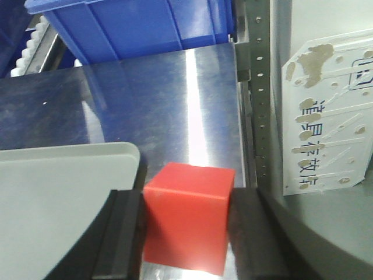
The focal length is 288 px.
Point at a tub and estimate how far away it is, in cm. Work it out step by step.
Location: (134, 26)
Opposite edges: (57, 32), (232, 32)
Size in the image = 232 - 57 = 175 px
Actual size ≈ 31.4 cm
Distance = focal length * actual size / size in the image = 288 * 31.4 / 175 = 51.7 cm
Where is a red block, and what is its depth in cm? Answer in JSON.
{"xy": [187, 224], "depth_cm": 10.8}
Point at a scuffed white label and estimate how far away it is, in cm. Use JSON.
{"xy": [326, 116], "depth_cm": 82.5}
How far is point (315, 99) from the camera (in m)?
0.79
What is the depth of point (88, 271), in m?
0.07
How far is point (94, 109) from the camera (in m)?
0.46
